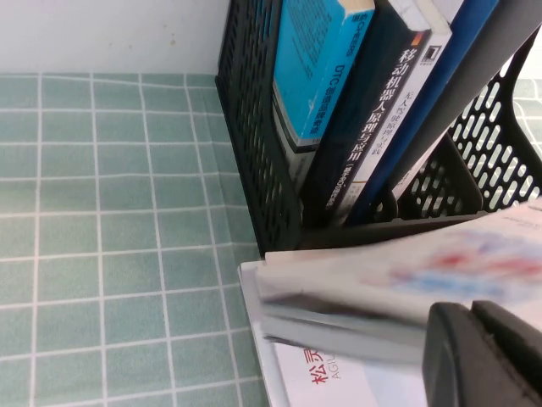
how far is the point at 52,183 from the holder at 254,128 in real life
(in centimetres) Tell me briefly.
The point at 52,183 lies at a distance from the holder at 254,128 of about 19.5cm.
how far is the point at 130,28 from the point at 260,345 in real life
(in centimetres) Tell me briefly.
The point at 130,28 lies at a distance from the point at 260,345 of about 36.1cm.
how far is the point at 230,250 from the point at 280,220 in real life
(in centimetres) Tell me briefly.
The point at 230,250 lies at a distance from the point at 280,220 of about 7.6cm.
